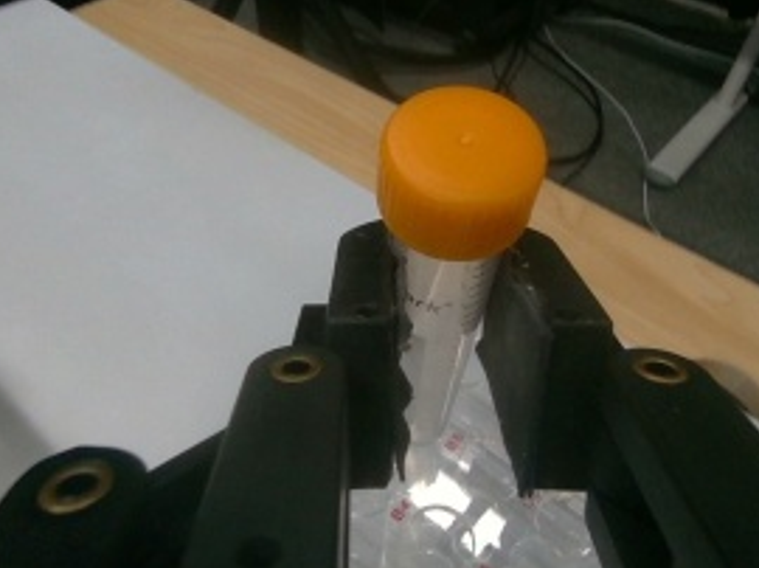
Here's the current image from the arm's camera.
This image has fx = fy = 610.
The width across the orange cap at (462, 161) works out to 1.6 cm.
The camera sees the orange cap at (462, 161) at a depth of 6.0 cm.
